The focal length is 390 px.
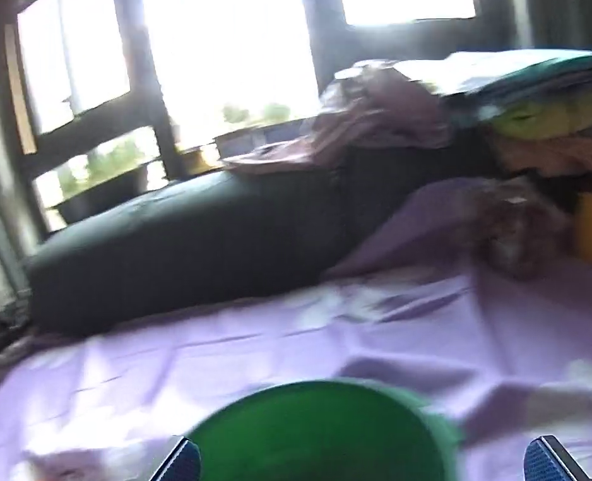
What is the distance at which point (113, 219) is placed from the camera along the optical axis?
0.75 m

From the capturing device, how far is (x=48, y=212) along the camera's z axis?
141.6 cm

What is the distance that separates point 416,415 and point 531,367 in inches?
7.70

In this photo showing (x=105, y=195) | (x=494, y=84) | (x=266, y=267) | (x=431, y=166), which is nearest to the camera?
(x=494, y=84)

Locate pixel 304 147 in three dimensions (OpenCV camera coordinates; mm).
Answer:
(12, -174, 713)

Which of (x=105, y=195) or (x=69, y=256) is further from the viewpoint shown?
(x=105, y=195)

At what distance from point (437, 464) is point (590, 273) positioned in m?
0.45

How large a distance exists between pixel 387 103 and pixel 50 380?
2.391 feet

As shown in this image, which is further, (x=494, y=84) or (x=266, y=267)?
(x=266, y=267)

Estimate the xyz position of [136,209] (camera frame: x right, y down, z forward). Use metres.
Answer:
(-0.320, -0.073, 0.738)

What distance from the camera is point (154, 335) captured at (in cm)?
60.7

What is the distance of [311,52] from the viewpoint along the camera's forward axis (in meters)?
1.19

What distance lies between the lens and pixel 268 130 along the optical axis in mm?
1376

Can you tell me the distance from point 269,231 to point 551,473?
605 mm

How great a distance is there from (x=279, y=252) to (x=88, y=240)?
1.377 ft

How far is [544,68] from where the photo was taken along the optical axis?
446 millimetres

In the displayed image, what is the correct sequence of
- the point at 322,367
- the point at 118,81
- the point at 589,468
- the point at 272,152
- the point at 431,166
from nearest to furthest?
the point at 589,468
the point at 322,367
the point at 431,166
the point at 272,152
the point at 118,81

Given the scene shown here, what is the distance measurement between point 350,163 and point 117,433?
532 mm

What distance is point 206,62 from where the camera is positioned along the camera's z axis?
4.135ft

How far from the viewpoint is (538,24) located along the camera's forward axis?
2.845 ft

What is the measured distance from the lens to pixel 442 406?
0.30 meters

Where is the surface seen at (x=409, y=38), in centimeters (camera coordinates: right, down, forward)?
(34.0, -70.1, 115.0)
